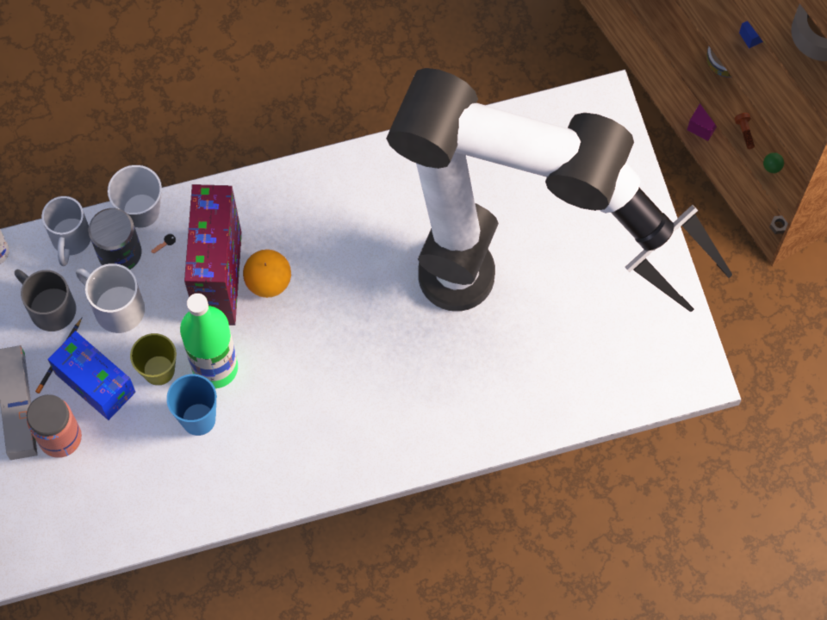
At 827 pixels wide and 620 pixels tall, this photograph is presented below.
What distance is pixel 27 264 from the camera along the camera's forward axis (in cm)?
347.6

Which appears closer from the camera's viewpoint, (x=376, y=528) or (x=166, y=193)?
(x=166, y=193)

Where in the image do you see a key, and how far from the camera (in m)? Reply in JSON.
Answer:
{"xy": [166, 241], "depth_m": 3.487}

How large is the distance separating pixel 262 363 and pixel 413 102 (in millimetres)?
683

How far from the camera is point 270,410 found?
338.9cm

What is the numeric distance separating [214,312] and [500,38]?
54.05 inches

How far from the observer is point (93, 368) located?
3333mm

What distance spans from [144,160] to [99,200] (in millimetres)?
124

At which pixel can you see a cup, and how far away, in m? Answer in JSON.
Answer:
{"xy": [136, 194], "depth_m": 3.512}

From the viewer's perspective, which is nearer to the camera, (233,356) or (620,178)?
(620,178)

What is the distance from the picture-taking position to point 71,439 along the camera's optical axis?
330.7cm

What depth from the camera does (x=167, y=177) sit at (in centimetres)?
425.4

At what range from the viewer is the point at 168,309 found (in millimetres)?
3449

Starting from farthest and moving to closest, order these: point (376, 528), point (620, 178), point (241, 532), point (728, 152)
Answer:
point (728, 152) → point (376, 528) → point (241, 532) → point (620, 178)

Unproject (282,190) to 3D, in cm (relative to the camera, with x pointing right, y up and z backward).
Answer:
(-22.2, 20.2, -352.2)

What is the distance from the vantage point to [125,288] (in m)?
3.46

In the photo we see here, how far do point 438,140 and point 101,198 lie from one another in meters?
1.51

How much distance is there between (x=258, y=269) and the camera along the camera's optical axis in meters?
3.40

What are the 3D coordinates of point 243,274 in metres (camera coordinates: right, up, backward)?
(-0.279, 0.059, -3.422)
